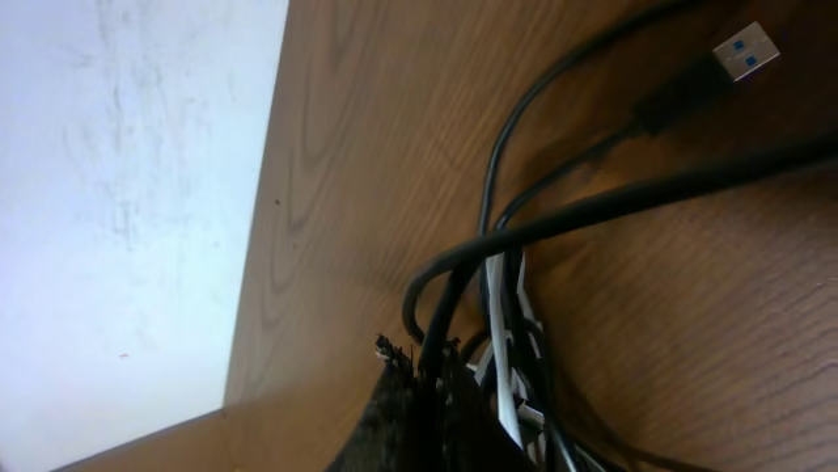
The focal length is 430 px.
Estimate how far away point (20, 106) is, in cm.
34.2
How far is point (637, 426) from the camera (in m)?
0.177
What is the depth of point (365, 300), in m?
0.347
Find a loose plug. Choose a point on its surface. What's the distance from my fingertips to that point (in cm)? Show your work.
Where the fingertips would meet: pixel (414, 390), depth ~ 9.5 cm
Loose plug: pixel (744, 53), depth ~ 13.2 cm
Ahead = object depth - fingertip depth = 13.2 - 9.5 = 3.7 cm
Right of the fingertips ~ 10.4 cm
Down from the fingertips ~ -9.1 cm
Total distance = sqrt(ahead**2 + right**2 + down**2) = sqrt(3.7**2 + 10.4**2 + (-9.1)**2) = 14.3 cm
